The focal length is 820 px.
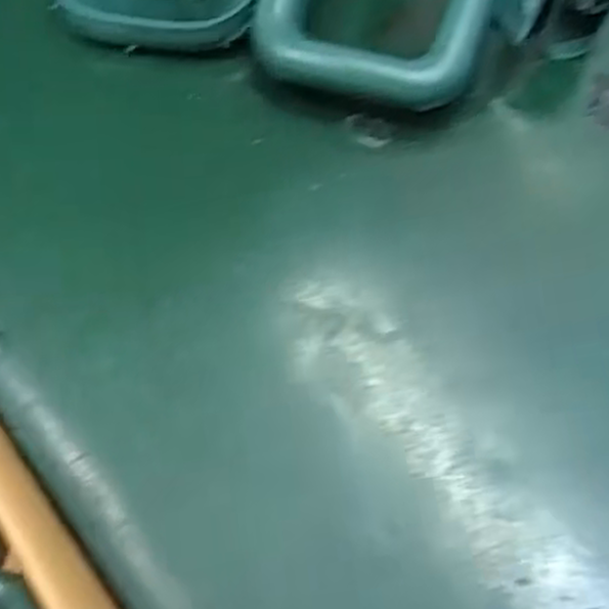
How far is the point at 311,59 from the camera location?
1.227 ft

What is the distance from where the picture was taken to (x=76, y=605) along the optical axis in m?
0.318

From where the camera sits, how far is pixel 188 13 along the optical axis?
15.55 inches

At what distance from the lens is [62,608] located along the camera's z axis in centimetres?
31.4

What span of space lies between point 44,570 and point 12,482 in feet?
0.131

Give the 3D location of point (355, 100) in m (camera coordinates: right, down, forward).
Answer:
(0.024, -0.098, 0.388)

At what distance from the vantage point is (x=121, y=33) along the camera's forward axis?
15.84 inches

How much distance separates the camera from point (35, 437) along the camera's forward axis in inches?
13.42

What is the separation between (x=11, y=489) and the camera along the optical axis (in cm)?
33.7

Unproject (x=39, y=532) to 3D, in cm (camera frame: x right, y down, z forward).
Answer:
(-10.6, 9.0, 33.1)

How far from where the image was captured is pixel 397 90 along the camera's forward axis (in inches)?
14.73

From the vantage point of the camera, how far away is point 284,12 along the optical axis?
0.380m

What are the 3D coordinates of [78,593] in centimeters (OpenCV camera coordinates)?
(-8.7, 11.0, 32.2)
